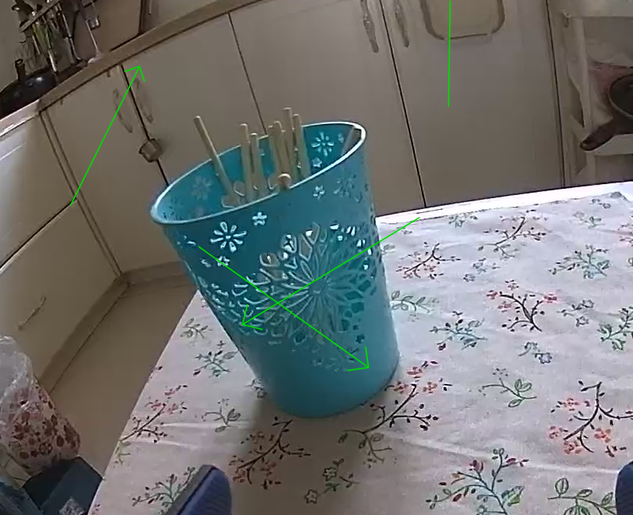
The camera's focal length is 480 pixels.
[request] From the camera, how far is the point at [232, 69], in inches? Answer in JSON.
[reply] {"answer_in": 46.8}
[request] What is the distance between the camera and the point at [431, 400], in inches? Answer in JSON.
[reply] {"answer_in": 11.2}
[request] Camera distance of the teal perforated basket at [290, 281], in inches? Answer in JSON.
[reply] {"answer_in": 9.7}
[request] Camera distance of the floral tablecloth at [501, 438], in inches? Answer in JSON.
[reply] {"answer_in": 9.5}
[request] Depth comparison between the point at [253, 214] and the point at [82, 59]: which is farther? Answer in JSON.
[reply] {"answer": "point at [82, 59]"}
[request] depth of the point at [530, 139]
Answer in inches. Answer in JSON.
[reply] {"answer_in": 42.4}
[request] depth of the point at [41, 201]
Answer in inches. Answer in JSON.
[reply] {"answer_in": 54.2}
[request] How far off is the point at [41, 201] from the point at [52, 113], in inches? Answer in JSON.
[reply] {"answer_in": 11.3}
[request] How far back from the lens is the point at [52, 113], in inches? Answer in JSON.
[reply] {"answer_in": 54.2}
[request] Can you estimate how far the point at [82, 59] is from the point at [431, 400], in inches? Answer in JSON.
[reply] {"answer_in": 77.1}
